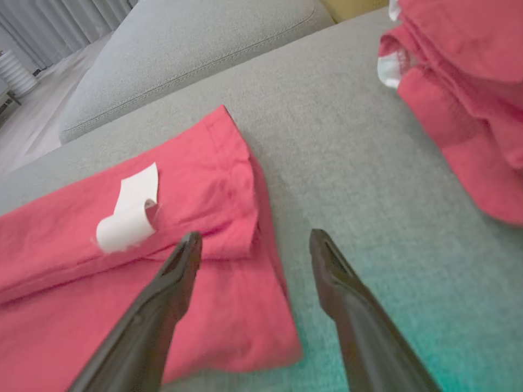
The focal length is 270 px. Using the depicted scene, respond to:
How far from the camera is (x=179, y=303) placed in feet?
0.257

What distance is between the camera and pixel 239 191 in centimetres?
12.2

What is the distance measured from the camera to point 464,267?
97 millimetres

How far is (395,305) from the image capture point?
0.096m

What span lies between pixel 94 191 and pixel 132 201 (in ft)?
0.121

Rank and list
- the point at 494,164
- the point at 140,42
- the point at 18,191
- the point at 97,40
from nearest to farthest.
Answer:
the point at 494,164
the point at 18,191
the point at 140,42
the point at 97,40

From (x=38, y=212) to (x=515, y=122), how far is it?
0.774ft

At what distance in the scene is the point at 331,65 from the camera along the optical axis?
0.709 ft

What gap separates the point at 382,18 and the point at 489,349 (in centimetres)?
28.4

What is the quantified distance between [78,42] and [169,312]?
401.1cm

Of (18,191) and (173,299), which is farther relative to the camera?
(18,191)

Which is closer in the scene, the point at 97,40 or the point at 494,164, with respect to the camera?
the point at 494,164

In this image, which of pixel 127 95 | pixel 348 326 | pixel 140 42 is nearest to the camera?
pixel 348 326

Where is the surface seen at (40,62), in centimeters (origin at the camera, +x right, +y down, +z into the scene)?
(-260.1, -157.2, 309.1)

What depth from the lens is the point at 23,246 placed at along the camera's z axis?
14.9 cm

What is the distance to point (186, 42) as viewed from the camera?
0.463 metres

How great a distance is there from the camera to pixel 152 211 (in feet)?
0.429

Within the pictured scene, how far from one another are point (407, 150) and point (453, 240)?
0.169ft

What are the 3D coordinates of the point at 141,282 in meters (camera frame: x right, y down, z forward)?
(-0.058, 0.042, 0.125)

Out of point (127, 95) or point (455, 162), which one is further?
point (127, 95)

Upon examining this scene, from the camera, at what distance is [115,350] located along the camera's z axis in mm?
57

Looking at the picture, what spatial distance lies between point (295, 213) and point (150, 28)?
0.615m

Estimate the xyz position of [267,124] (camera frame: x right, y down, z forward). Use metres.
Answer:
(0.004, -0.048, 0.187)
